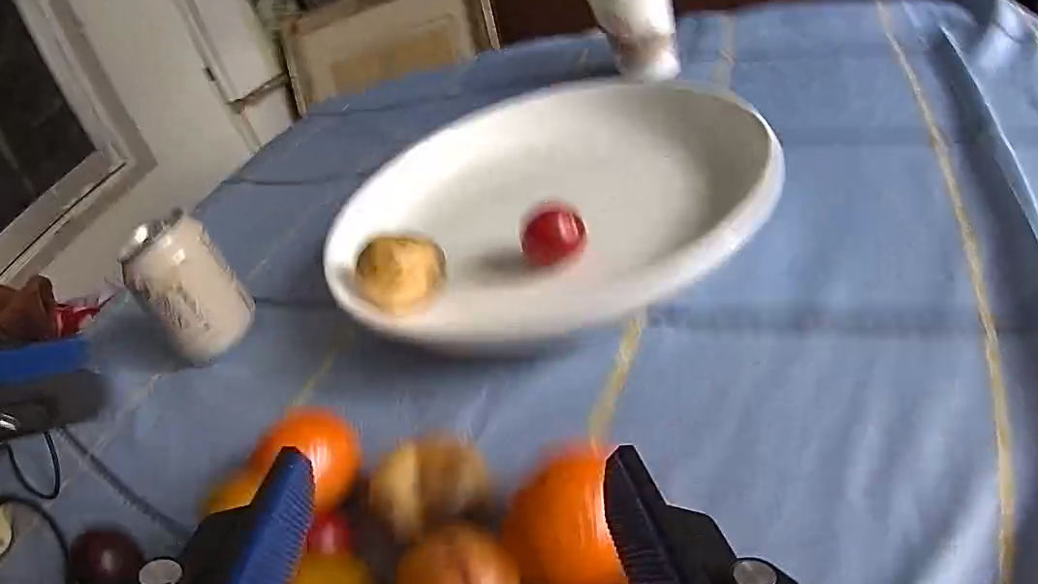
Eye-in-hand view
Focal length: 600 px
Splitting the picture with one vertical line so the paper cup and the yellow-brown fruit at <400, 272> land on different sides, which side gets the paper cup: left or right?
right
If the arm drove the camera straight at either of the yellow-brown fruit at <400, 272> or the paper cup at the same speed, which would leave more time to stop before impact?
the paper cup
A bar sliding in from the left side of the image would reach which one last, the yellow-brown fruit at <400, 272> or the paper cup?
the paper cup
